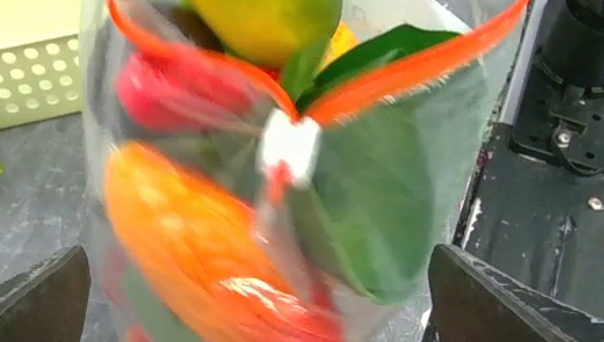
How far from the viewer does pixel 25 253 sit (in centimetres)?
37.6

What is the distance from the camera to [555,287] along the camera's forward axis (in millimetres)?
374

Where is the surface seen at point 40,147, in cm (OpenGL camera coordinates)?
(-19.8, 1.8, -43.1)

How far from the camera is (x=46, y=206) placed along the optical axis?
399mm

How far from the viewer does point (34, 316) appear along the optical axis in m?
0.109

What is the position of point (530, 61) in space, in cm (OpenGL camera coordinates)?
(18.4, 8.9, -49.1)

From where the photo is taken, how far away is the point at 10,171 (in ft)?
1.365

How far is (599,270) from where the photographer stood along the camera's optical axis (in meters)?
0.381

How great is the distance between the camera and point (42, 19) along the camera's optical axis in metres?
0.517

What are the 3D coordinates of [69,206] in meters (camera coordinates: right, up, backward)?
(-0.163, -0.025, -0.399)

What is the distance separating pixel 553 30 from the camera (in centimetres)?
45.6

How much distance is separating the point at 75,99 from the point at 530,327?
0.408 metres

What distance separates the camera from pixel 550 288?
375 mm
